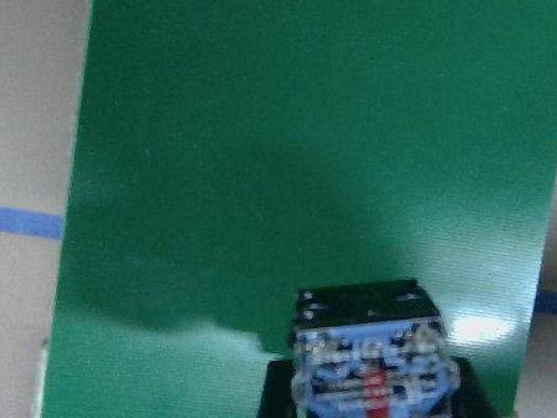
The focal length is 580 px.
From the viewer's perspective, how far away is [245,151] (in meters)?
0.175

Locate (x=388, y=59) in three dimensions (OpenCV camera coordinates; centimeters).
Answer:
(3.3, -4.6, 17.1)

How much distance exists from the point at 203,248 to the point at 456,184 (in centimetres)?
8.1

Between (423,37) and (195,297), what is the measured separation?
10.6 cm

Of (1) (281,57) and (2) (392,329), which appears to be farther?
(1) (281,57)

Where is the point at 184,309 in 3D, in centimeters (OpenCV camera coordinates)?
(-2.9, 3.1, 18.2)

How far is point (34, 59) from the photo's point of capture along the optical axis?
242 millimetres

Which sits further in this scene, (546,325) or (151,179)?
(546,325)

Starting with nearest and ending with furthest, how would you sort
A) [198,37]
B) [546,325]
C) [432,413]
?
[432,413]
[198,37]
[546,325]

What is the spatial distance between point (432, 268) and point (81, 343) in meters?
0.110

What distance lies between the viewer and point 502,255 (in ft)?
0.585

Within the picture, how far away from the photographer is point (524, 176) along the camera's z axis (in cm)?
17.5

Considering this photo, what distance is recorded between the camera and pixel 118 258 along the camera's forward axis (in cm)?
17.9

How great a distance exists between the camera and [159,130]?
0.570 feet

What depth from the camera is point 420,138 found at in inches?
6.85

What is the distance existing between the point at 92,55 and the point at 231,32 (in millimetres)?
41

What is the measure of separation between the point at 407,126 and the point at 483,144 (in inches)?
0.97

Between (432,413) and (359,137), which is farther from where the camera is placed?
(359,137)

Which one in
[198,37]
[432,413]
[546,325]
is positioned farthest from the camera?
[546,325]

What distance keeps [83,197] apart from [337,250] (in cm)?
7.8

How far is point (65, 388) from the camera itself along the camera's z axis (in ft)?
0.606

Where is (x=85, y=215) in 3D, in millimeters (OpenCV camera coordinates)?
(-57, 2, 177)

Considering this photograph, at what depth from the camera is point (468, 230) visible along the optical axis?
6.99 inches
